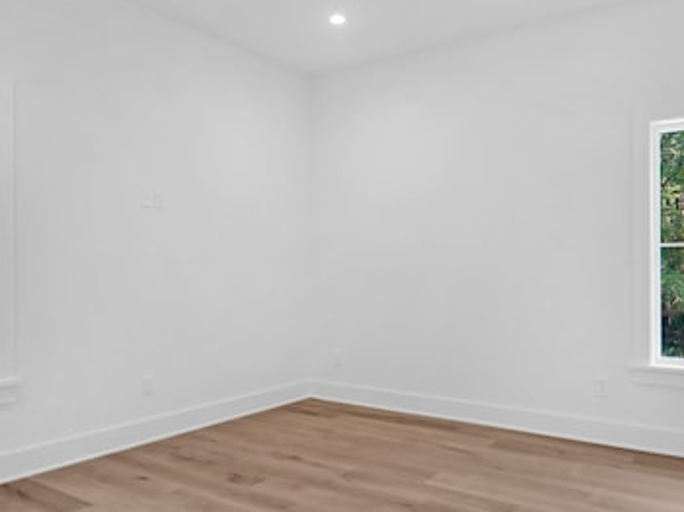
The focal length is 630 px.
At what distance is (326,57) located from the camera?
5.09 m

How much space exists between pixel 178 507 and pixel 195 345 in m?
1.60

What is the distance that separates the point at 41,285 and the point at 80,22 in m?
1.56

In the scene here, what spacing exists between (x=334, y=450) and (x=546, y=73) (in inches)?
113

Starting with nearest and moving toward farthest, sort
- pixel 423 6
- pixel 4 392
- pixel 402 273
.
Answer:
pixel 4 392 < pixel 423 6 < pixel 402 273

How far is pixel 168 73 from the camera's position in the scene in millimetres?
4273

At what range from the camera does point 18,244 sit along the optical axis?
134 inches

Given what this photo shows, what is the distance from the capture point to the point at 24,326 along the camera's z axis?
343 centimetres

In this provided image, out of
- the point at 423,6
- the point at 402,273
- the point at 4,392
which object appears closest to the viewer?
the point at 4,392

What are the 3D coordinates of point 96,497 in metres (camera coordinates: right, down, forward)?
(-1.21, 1.19, 3.08)

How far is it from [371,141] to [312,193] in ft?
2.39

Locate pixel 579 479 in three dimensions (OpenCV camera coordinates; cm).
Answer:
(126, 119, 332)

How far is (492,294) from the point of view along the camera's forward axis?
4.54 metres

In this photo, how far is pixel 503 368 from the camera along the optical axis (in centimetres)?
445

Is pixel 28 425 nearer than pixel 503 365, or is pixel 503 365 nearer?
pixel 28 425

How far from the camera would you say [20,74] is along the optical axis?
11.3 ft

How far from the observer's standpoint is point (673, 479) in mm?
3327

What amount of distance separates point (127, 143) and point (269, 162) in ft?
4.59

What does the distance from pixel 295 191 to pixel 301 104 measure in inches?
30.3

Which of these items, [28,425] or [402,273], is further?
[402,273]

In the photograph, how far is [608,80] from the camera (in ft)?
13.3

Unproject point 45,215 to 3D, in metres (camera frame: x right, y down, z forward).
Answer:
(-1.66, -0.23, 3.54)

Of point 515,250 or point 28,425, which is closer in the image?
point 28,425
